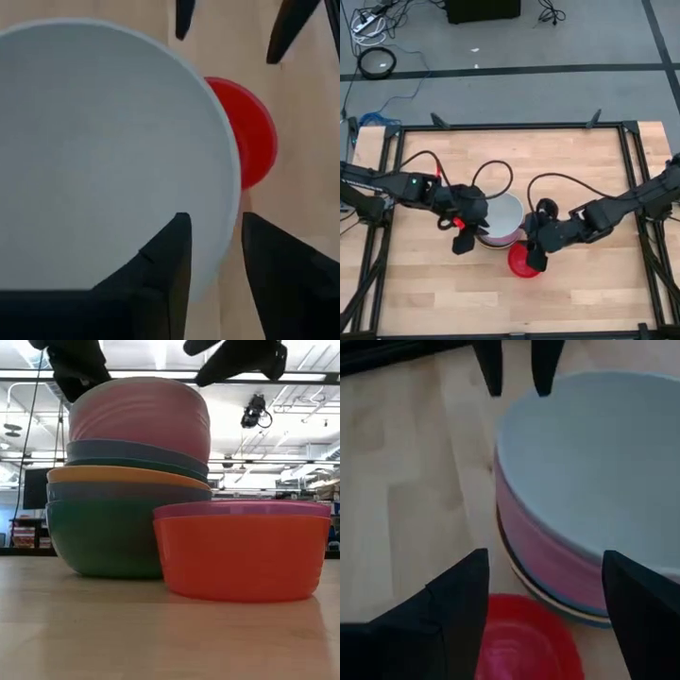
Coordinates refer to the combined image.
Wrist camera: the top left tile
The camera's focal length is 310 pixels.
For a straight-on approach to the white bowl at <49, 150>, shift the end effector 10.1 centimetres left and 0.3 centimetres up.
Counting only the direction the gripper points, the white bowl at <49, 150> is ahead of the jaw tips by 9.0 centimetres.
